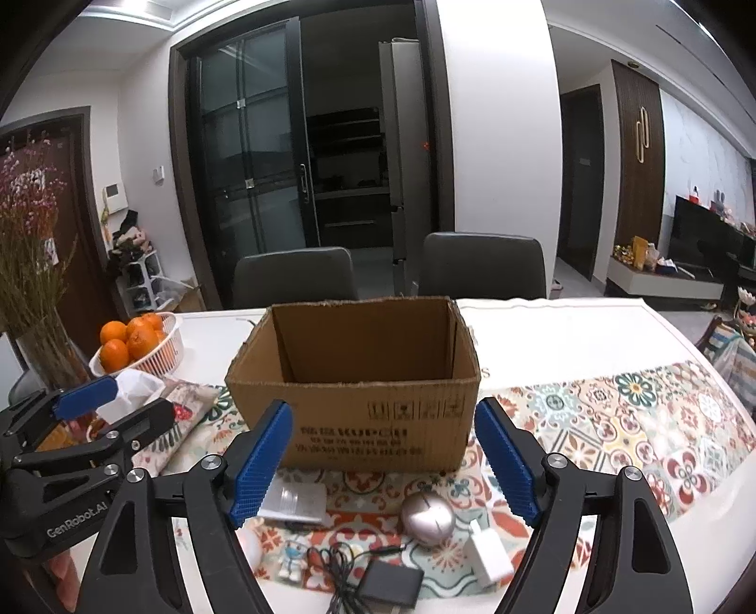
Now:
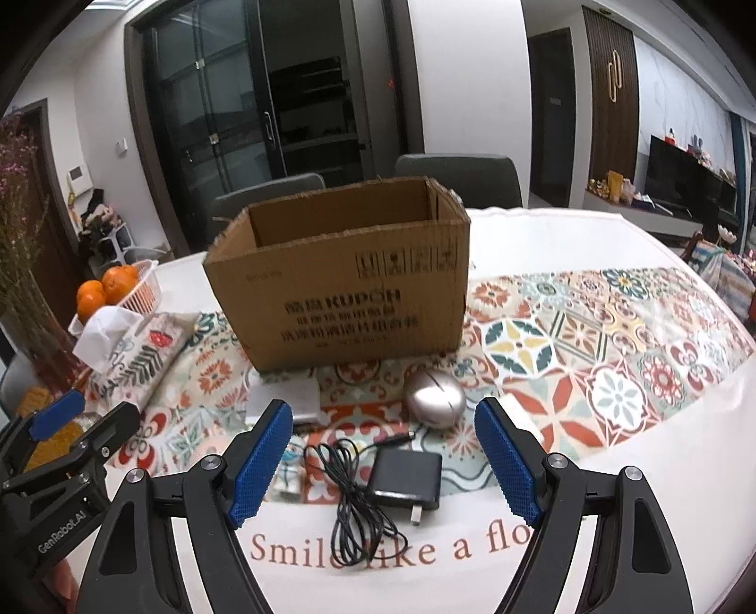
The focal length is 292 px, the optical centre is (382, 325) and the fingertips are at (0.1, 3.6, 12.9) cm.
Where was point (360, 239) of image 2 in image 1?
[373, 391]
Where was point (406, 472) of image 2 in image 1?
[391, 581]
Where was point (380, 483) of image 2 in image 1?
[368, 586]
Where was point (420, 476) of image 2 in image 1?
[402, 585]
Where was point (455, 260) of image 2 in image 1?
[461, 410]
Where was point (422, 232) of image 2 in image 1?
[432, 389]
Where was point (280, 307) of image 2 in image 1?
[296, 428]
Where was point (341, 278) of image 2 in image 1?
[354, 416]
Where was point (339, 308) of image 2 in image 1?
[350, 436]
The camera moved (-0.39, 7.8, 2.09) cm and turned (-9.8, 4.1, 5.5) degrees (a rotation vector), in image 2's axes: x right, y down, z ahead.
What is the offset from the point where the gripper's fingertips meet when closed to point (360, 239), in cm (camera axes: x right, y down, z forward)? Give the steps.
In image 1: (373, 391)
Lens distortion: small
Without the rotation = (373, 391) rotated by (9.8, -4.1, -5.5) degrees = (356, 342)
Disparity in y = 342 - 239 = 103 px
Pixels from centre = 342 - 325 = 17 px
Depth = (focal length * move down - pixels from centre * move ahead) / disparity = (292 * 7.8 - 17 * 2.09) / 103 = (2277.6 - 35.53) / 103 = 2242.07 / 103 = 21.8 cm
Right of the camera ~ -1.7 cm
Down from the camera ~ -6.6 cm
Offset = (right, down, depth) - fingertips = (-1.7, -6.6, 21.8) - (0.1, 3.6, 12.9) = (-1.8, -10.2, 8.9) cm
Between the fingers? no
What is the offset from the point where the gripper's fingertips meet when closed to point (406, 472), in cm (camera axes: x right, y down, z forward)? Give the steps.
In image 1: (391, 581)
Lens distortion: too large to triangulate
Estimated depth ~ 18.8 cm
Right of the camera ~ 1.7 cm
Down from the camera ~ 10.4 cm
Offset = (right, down, depth) - fingertips = (1.7, 10.4, 18.8) - (0.1, 3.6, 12.9) = (1.6, 6.8, 5.9) cm
Between the fingers? no
